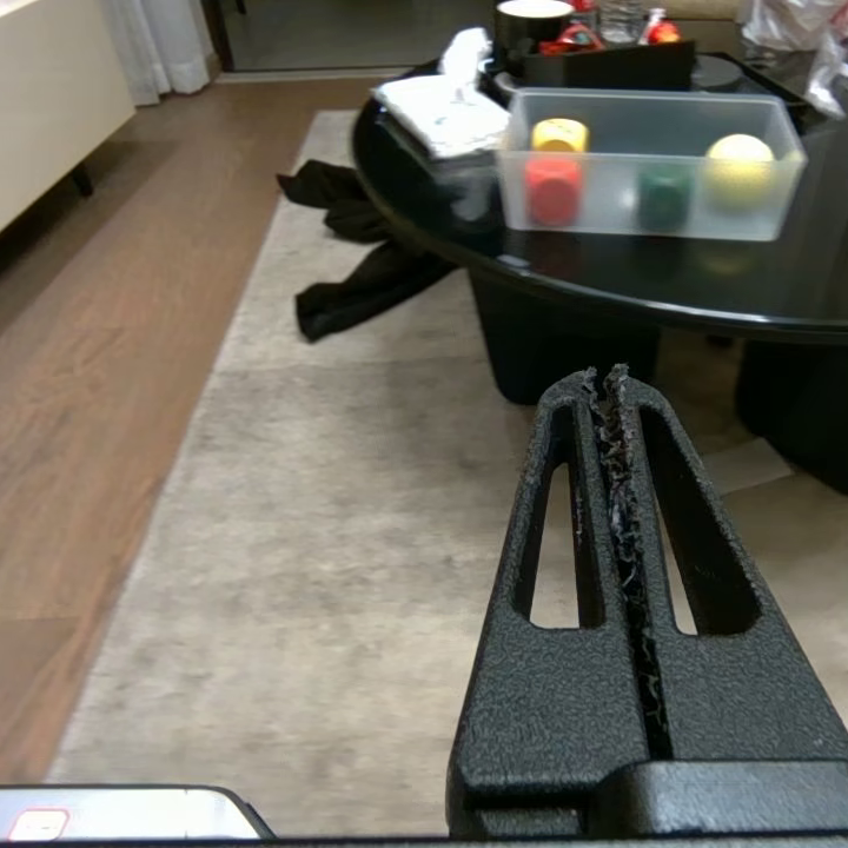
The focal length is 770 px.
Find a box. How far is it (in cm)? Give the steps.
Location: (653, 190)
Opposite edges: (497, 155), (802, 170)
Apparent span = sqrt((802 - 497)^2 + (170 - 155)^2) = 305 px
Real span ≈ 25.2 cm
Distance = focal length * real span / apparent span = 770 * 25.2 / 305 = 63.6 cm
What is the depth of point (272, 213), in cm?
167.7
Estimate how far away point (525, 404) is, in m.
1.148
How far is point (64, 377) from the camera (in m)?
1.233
